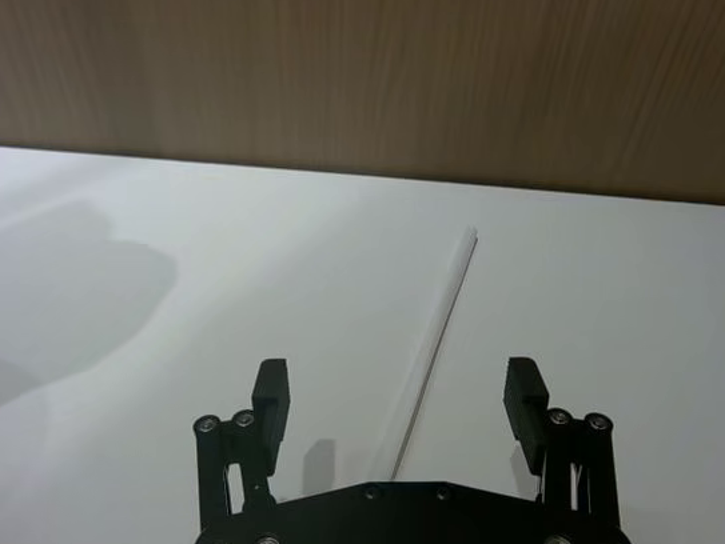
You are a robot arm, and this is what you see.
<question>So how far away from us is the thin white straw at pixel (438, 332) in this picture?</question>
<answer>27.2 cm.</answer>
<question>I'd like the distance from the camera to the spot at (158, 399).</question>
<answer>23.2 cm.</answer>
<question>How far off is the spot at (143, 179) from whoever took this picture?</question>
<answer>36.4 cm.</answer>
